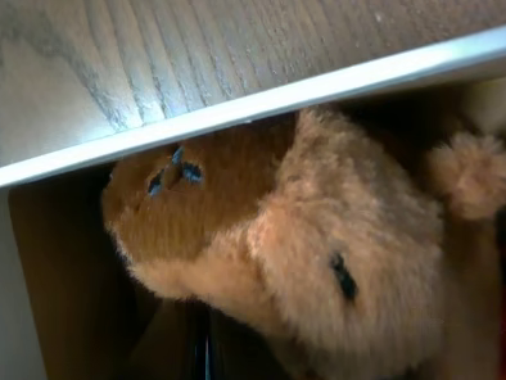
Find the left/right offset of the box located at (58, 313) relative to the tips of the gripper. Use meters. Best guess: 0.029 meters to the left.
